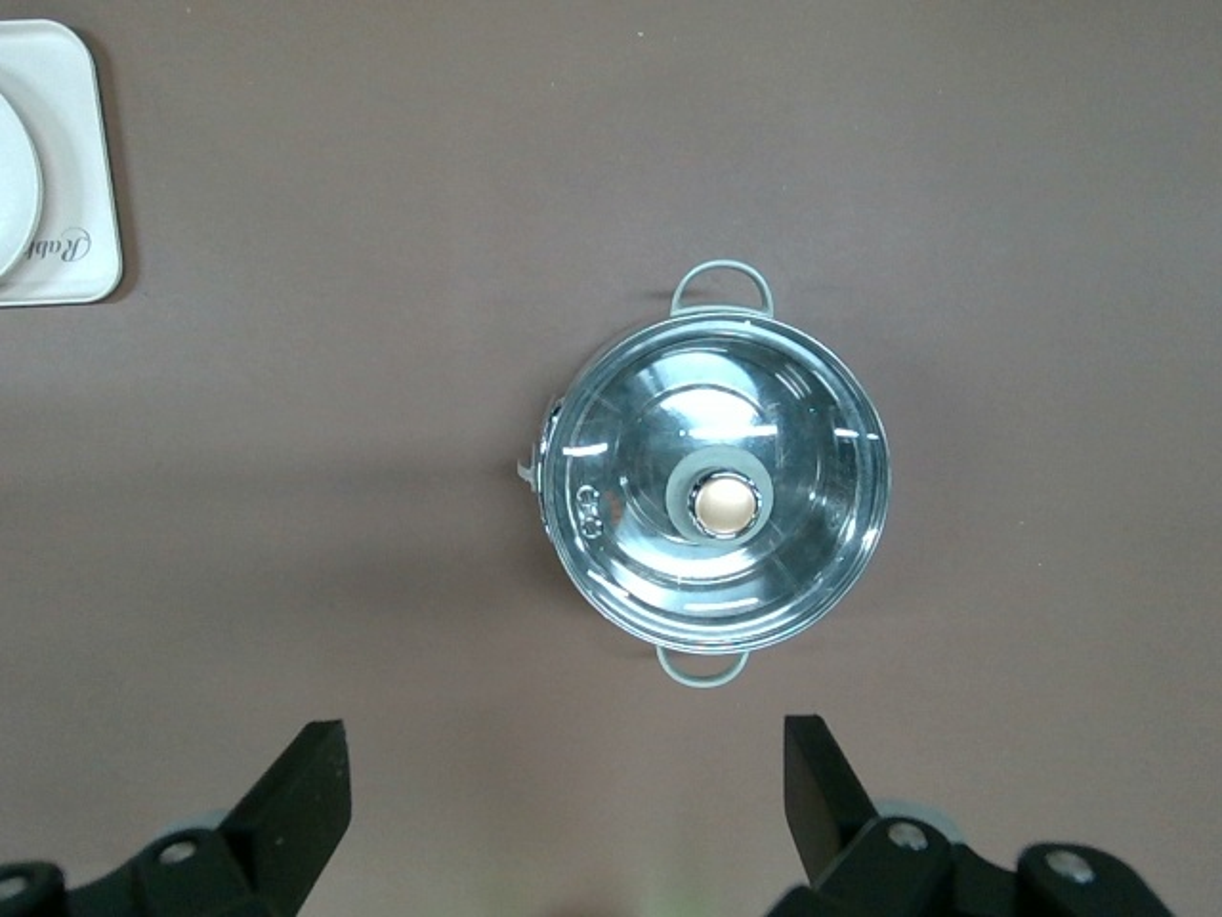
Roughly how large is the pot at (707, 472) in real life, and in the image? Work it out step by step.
Actual span ≈ 24.2 cm
Edge pixels: (586, 598), (842, 364)
Apparent span = √((842 − 586)² + (598 − 364)²) = 347 px
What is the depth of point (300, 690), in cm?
67.3
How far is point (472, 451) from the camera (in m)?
0.643
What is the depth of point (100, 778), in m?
0.685
